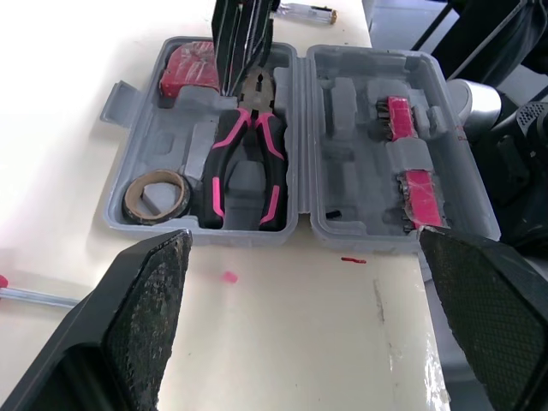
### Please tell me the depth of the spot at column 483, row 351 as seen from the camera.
2.9 in

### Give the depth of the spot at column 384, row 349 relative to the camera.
7.5 in

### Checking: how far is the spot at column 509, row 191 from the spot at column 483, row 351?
11.3 in

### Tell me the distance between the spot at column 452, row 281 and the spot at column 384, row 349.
4.8 in

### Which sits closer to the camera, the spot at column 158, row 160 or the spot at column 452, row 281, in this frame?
the spot at column 452, row 281

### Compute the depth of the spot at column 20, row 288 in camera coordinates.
7.9 in

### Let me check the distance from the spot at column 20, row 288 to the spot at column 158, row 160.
4.5 in

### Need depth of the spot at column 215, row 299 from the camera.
7.9 in

